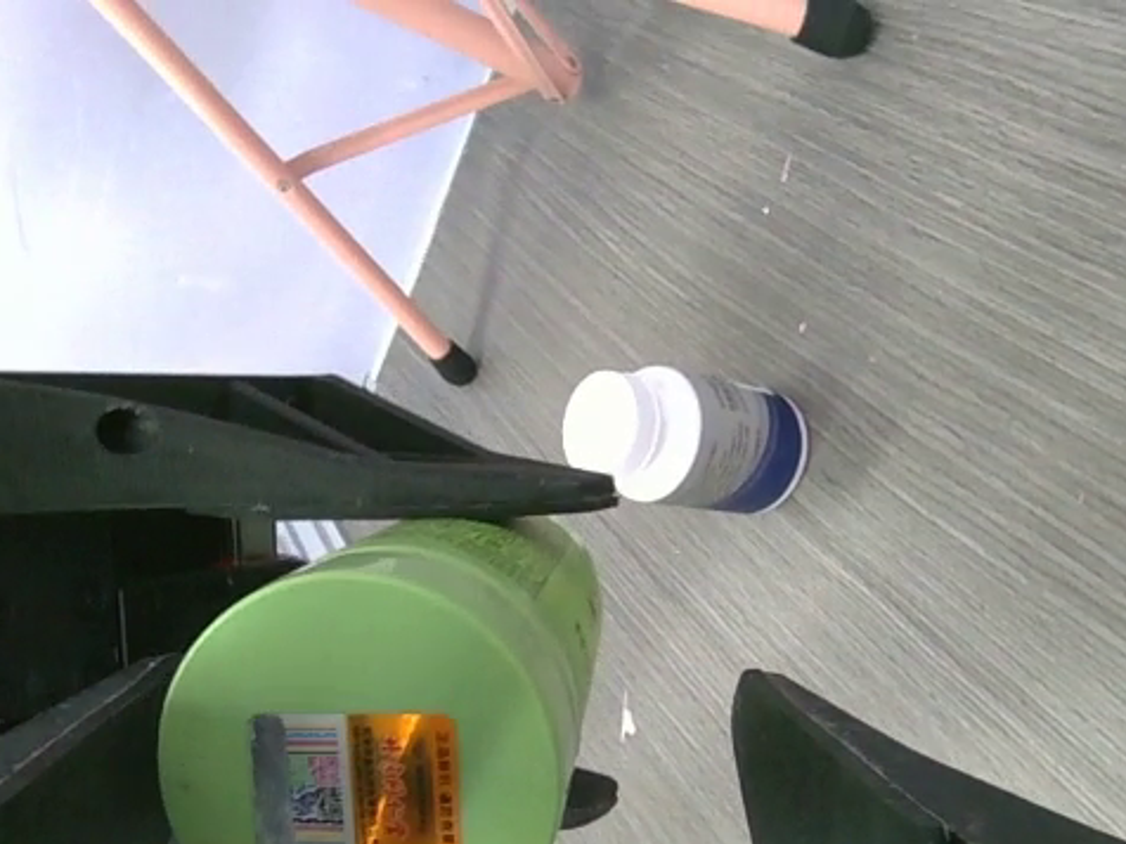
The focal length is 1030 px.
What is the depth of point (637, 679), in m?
0.466
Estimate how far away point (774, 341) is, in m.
0.410
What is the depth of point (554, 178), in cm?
53.5
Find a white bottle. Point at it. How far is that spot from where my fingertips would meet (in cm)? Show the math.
Where the fingertips would meet: pixel (453, 686), depth ≈ 14.9 cm
White bottle: pixel (694, 438), depth ≈ 35.9 cm
Ahead = object depth − fingertip depth = 35.9 − 14.9 = 21.0 cm
Right of the fingertips ≈ 8.0 cm
Down from the fingertips ≈ -6.3 cm
Distance = √(ahead² + right² + down²) = √(21.0² + 8.0² + (-6.3)²) = 23.3 cm
